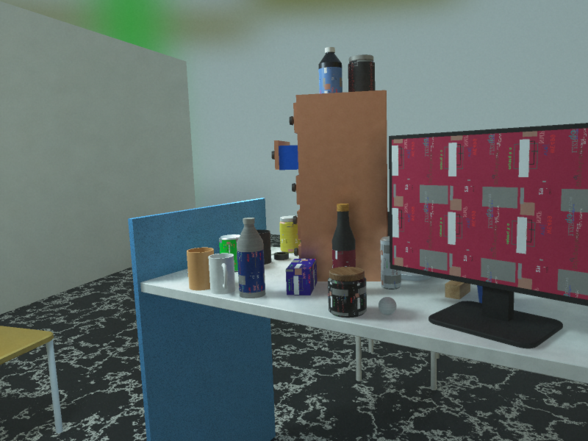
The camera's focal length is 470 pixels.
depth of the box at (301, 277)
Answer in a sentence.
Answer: The distance from the camera to the box at (301, 277) is 121 cm.
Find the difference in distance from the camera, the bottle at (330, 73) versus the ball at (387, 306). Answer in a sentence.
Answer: The camera's distance to the bottle at (330, 73) is greater than its distance to the ball at (387, 306) by 34 cm.
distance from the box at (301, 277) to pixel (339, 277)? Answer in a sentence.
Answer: The box at (301, 277) and pixel (339, 277) are 20 cm apart.
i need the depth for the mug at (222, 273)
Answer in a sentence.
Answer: The camera depth at the mug at (222, 273) is 125 cm.
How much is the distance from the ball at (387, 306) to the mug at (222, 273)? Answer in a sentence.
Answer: A straight line from the ball at (387, 306) to the mug at (222, 273) would be 45 cm long.
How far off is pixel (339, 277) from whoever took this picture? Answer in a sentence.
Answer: In camera coordinates, pixel (339, 277) has a depth of 103 cm.
